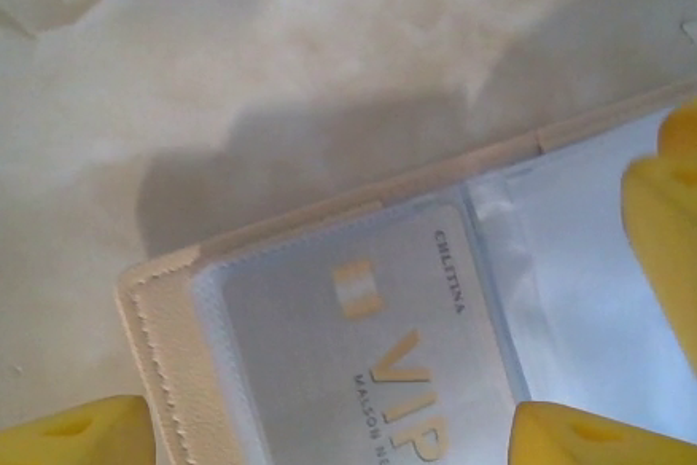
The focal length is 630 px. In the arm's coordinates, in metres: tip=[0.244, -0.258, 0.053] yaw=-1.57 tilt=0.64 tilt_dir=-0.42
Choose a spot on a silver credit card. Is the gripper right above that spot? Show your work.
Silver credit card: at (377, 365)
Spot straight below the gripper: (286, 395)
Gap right in the picture ~ 0.019 m
Gap up in the picture ~ 0.006 m
Picture right, in the arm's axes = (cos(yaw), sin(yaw)) = (cos(-1.57), sin(-1.57)) = (0.001, -1.000)
Picture up, in the arm's axes = (-sin(yaw), cos(yaw)) = (1.000, 0.001)
Move = gap right * picture right + gap up * picture up = 0.019 * (0.001, -1.000) + 0.006 * (1.000, 0.001) = (0.006, -0.019) m
Target = tip + move = (0.244, -0.258) + (0.006, -0.019) = (0.250, -0.277) m
Distance to move = sqrt(0.006**2 + (-0.019)**2) = 0.01992 m
Lined up (within 0.02 m)? 0.01992 < 0.02, so yes
